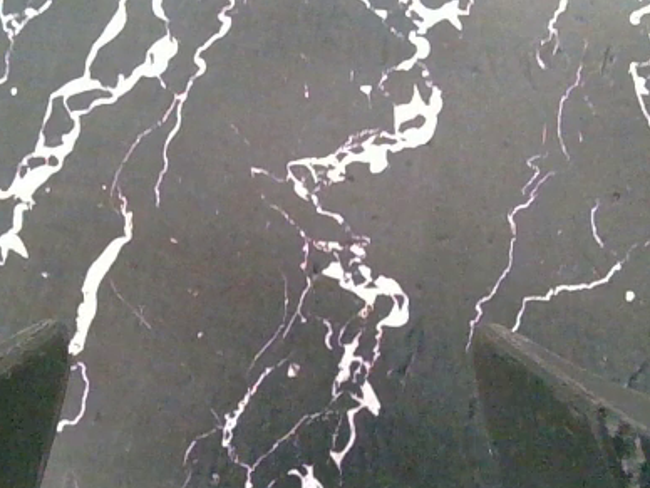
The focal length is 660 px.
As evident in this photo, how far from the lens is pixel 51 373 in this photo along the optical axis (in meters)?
0.14

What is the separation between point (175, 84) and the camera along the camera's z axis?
256 millimetres

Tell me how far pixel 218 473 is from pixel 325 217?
90 mm

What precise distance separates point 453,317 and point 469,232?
31 mm

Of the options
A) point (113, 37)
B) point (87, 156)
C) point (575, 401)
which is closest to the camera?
point (575, 401)

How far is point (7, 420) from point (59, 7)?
8.83 inches

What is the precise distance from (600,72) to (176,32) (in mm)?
164

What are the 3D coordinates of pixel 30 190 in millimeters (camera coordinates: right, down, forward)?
(-110, -20, 238)

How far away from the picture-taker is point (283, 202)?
22.9 centimetres

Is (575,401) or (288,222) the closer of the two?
(575,401)

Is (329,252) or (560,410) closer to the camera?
(560,410)

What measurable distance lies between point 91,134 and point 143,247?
0.184ft

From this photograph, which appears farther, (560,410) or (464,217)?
(464,217)

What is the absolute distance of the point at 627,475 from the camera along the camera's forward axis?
0.285 ft

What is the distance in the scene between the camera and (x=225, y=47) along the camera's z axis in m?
0.26

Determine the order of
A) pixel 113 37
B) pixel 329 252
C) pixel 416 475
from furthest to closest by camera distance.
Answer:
pixel 113 37 → pixel 329 252 → pixel 416 475

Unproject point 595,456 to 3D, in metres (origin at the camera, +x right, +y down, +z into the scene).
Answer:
(0.038, 0.030, 0.095)

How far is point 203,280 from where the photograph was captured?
21.7cm

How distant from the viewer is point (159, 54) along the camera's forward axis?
26.4 centimetres

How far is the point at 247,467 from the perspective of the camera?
0.620 feet

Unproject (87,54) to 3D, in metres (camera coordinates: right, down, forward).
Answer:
(-0.098, -0.079, 0.267)

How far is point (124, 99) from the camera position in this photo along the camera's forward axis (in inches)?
10.01

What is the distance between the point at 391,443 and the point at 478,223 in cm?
7.8
